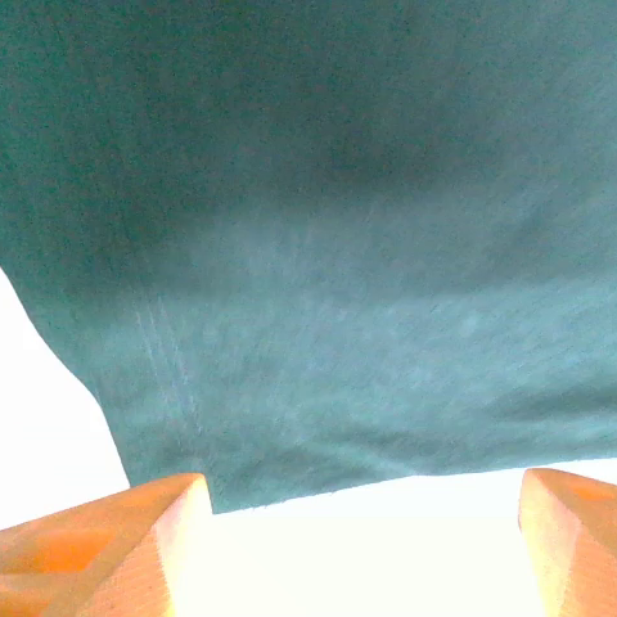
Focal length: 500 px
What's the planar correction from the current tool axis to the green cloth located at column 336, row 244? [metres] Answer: Left 0.007 metres, up 0.032 metres
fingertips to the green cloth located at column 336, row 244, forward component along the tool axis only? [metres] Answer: ~0.048 metres
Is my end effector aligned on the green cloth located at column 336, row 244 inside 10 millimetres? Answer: No
